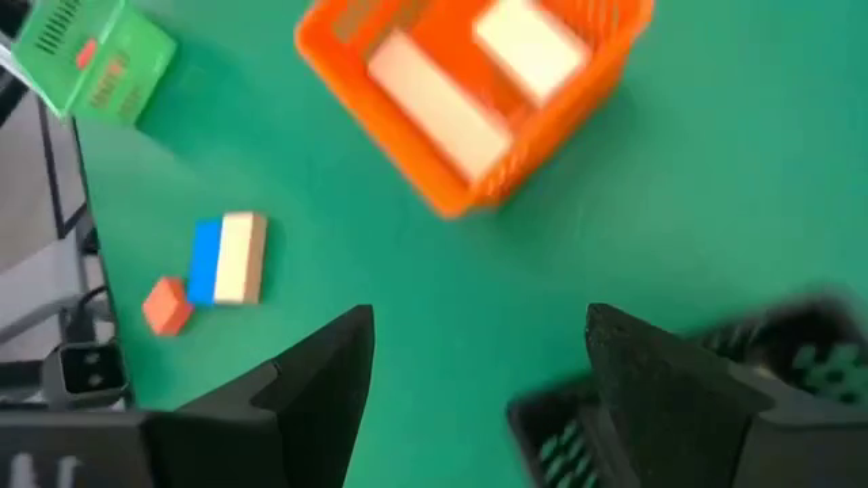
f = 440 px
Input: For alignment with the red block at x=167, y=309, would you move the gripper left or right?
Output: left
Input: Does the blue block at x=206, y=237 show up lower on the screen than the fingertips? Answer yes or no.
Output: no
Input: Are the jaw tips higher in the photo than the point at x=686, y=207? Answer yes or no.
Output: no
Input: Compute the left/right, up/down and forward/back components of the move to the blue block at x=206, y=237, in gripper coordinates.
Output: 175 millimetres left, then 47 millimetres down, then 198 millimetres forward
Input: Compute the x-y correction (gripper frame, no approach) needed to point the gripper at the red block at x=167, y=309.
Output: 206 millimetres left, then 98 millimetres down
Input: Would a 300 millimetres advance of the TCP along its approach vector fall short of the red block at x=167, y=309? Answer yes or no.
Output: no
